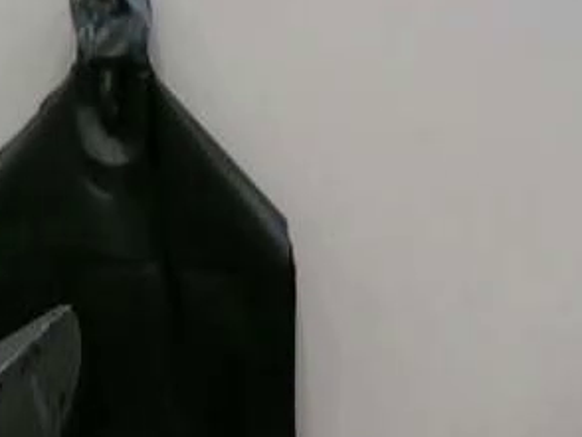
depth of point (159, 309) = 52 centimetres.
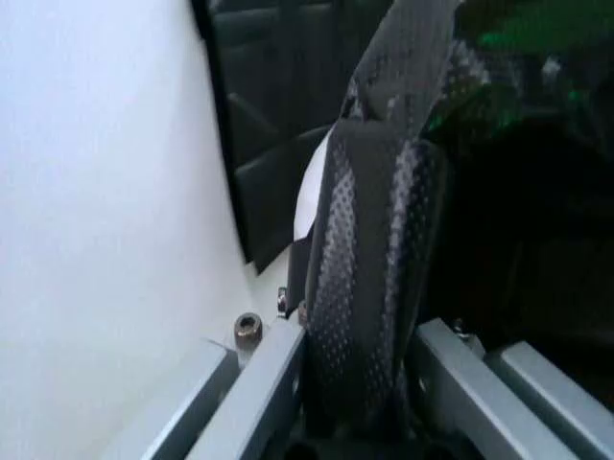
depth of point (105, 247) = 34 centimetres.
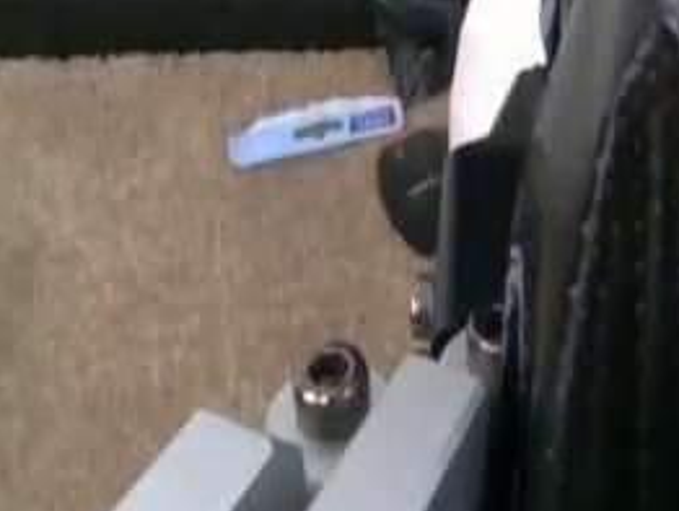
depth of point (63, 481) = 45 centimetres.
